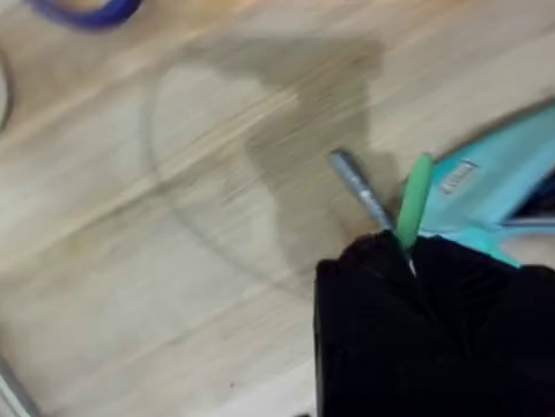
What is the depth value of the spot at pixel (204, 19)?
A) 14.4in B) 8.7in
A)
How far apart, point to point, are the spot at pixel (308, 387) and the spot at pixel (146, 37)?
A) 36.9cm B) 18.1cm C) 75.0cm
A)
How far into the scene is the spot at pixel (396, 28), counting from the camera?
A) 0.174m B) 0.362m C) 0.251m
B)
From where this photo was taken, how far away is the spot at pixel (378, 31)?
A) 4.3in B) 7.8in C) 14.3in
C)
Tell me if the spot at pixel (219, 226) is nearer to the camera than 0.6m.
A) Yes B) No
A)
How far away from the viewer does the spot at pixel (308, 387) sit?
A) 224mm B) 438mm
B)
